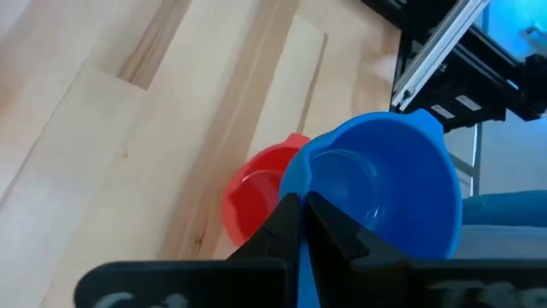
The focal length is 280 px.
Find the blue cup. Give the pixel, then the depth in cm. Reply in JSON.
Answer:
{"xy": [389, 185], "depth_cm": 14.5}

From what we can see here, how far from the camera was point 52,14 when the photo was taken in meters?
0.19

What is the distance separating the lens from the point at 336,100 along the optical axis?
0.28 m

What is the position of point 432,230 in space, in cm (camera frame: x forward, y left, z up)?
(12.8, -7.3, -3.4)

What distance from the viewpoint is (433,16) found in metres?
0.32

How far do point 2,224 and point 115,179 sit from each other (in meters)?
0.06

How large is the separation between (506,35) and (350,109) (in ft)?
10.95

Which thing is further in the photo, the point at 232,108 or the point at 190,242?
the point at 232,108

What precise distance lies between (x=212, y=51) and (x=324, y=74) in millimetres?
112

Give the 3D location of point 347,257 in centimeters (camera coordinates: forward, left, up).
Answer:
(6.0, -1.6, -2.2)

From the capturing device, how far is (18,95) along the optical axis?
0.17m

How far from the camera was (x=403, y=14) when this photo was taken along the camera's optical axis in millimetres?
329

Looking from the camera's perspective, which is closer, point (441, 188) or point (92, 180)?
point (441, 188)

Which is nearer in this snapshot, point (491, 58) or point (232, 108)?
point (232, 108)

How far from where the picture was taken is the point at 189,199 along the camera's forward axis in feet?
0.67

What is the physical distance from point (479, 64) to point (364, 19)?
0.608 ft

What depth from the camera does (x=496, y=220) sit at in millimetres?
558

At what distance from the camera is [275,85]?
25.2 cm

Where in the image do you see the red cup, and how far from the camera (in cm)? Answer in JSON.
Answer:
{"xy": [255, 192], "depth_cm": 18.7}
